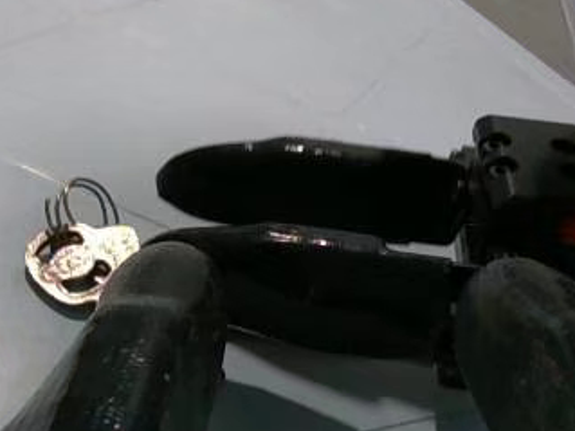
Operator: Estimate the camera's range to the point at (x=487, y=352). No need to be exact.
Robot: 9 cm or so.
Operator: Tell which is farther away: the point at (x=182, y=294) or the point at (x=181, y=217).
Robot: The point at (x=181, y=217), by depth.
Operator: Of the point at (x=512, y=177) and the point at (x=500, y=73), which sits deeper in the scene?
Robot: It's the point at (x=500, y=73).
Operator: At what distance from the camera does the point at (x=262, y=381) appear? No need to be exact.
Robot: Roughly 18 cm.
Operator: Measure the straight-line distance from the point at (x=350, y=417) to the point at (x=512, y=177). No need to be exact.
Robot: approx 7 cm
Operator: i need the depth for the point at (x=350, y=417)
No need to be exact.
Robot: About 18 cm from the camera.
Operator: I want to know how far the point at (x=182, y=294) is from the point at (x=181, y=217). No need to be exact.
Robot: Close to 14 cm.
